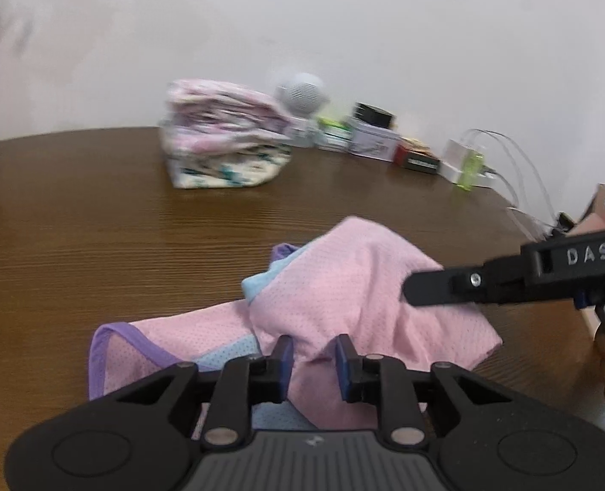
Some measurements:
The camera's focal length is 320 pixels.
Looking from the camera, how much further away is the surface at (365,142) than the brown wooden table at (103,216)?
1. 0.60 metres
2. 0.32 metres
3. 0.17 metres
2. 0.32 metres
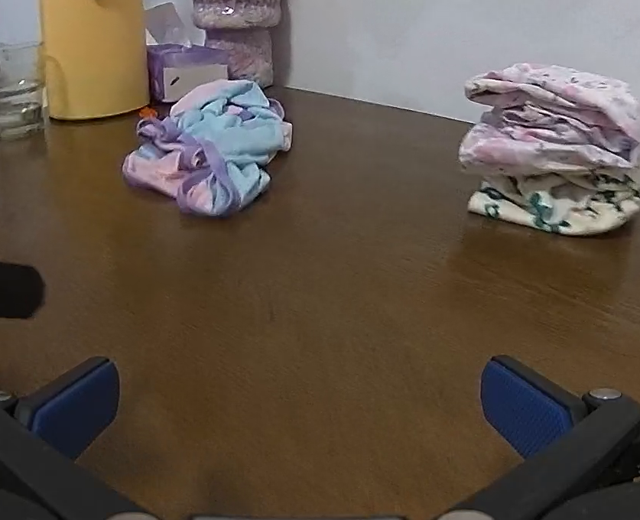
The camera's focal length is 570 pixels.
Looking from the camera, how much further away is the surface at (381,58) than the surface at (464,335)?
1. 0.13 metres
2. 0.25 metres
3. 0.45 metres
4. 0.83 metres
3. 0.45 metres
